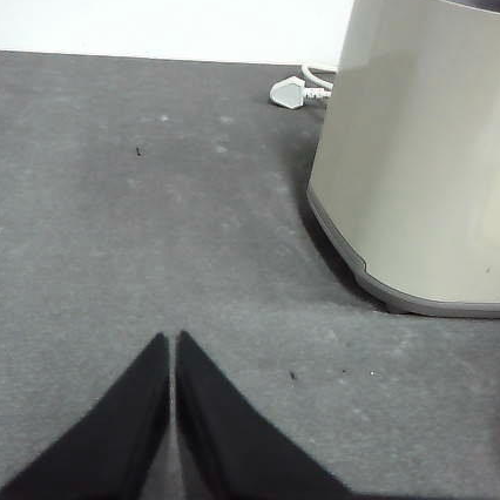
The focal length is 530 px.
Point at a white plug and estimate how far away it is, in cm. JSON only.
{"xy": [290, 94], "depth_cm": 59.2}
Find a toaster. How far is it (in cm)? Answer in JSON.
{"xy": [424, 188], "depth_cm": 27.0}
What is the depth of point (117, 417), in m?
0.084
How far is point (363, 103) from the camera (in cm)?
30.3
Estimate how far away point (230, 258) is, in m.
0.354
